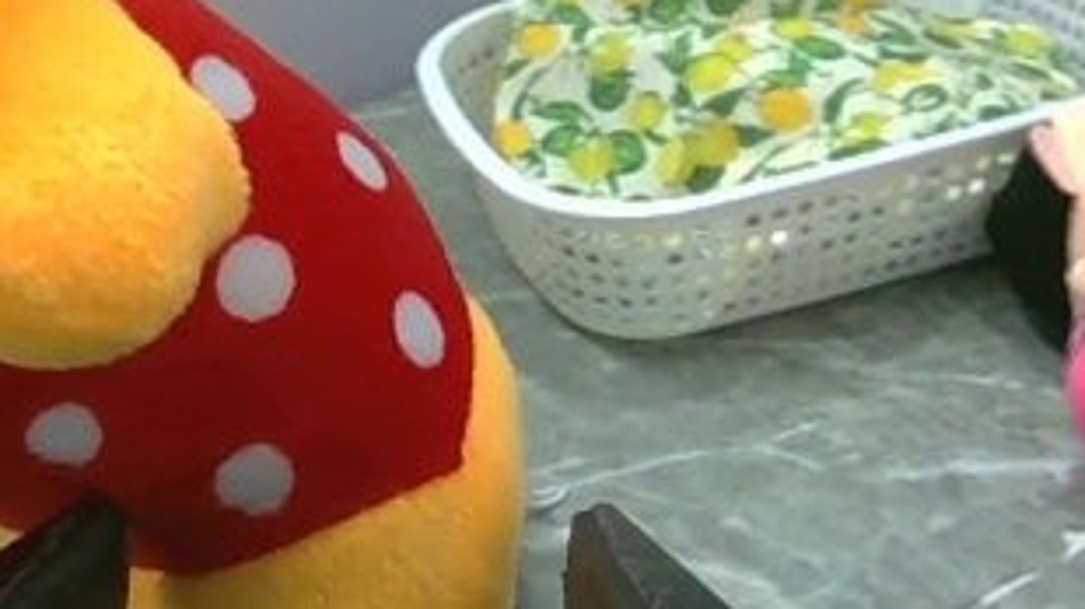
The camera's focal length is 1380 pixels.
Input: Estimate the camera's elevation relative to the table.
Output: 38.1cm
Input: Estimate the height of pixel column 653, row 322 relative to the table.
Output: 1.9cm
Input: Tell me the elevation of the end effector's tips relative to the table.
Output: 27.8cm
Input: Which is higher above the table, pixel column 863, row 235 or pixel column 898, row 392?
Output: pixel column 863, row 235
